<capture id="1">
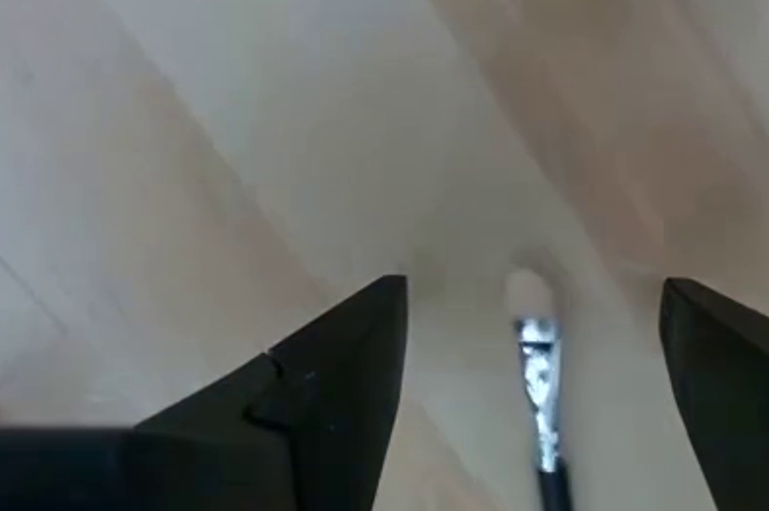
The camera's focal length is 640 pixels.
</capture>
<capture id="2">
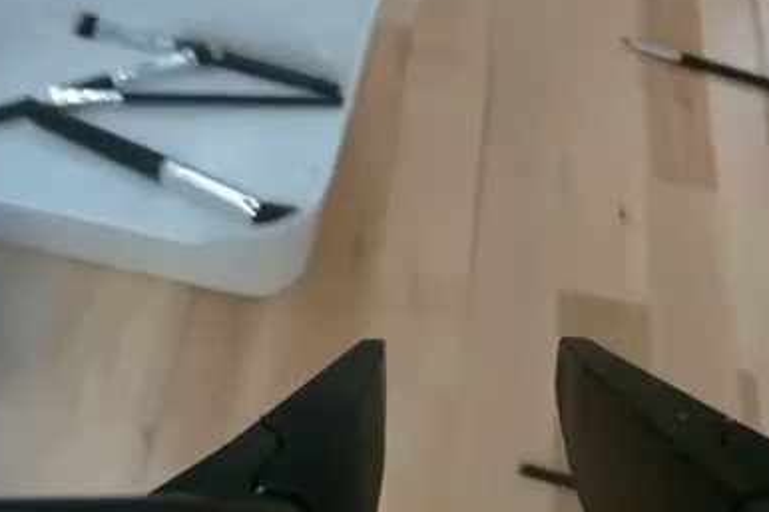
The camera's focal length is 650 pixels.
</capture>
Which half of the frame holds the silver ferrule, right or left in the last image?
left
